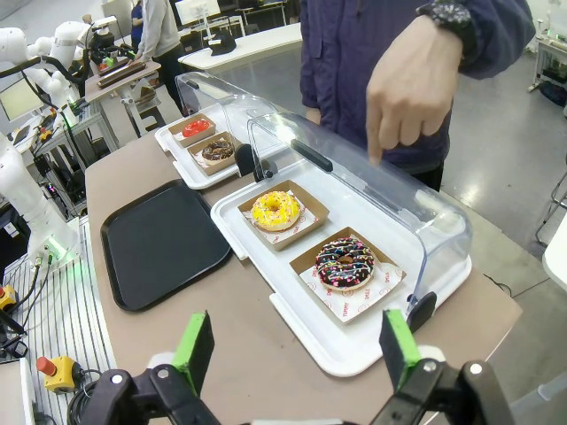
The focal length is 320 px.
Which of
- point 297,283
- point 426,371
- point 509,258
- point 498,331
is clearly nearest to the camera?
point 426,371

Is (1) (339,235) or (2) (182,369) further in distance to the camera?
(1) (339,235)

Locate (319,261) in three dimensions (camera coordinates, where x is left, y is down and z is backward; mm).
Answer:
(-63, 59, -486)

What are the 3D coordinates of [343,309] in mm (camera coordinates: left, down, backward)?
(-89, 118, -424)

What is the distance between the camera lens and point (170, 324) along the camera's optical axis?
0.516 meters

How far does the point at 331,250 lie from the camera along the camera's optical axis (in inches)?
19.40

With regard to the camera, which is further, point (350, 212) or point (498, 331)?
point (350, 212)

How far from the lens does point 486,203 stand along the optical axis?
1460 millimetres

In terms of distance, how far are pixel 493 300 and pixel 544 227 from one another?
1.327m

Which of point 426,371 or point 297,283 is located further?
point 297,283

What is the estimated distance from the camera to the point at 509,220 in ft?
4.369

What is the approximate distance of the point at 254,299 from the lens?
20.17 inches

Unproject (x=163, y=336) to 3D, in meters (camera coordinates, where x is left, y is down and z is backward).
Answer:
(0.194, 0.193, -0.501)

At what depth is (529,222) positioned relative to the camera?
1.276m

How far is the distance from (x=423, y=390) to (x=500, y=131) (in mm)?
2444

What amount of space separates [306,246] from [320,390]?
24.3 centimetres

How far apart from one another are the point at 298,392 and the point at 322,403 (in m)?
0.037

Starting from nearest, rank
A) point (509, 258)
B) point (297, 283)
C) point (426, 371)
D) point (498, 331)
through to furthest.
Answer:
point (426, 371) → point (498, 331) → point (297, 283) → point (509, 258)

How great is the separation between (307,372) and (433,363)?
35.1cm

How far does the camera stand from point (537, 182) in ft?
4.668

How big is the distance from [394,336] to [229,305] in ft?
1.432

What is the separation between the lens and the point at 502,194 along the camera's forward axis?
1461 millimetres

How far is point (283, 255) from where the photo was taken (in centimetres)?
54.3
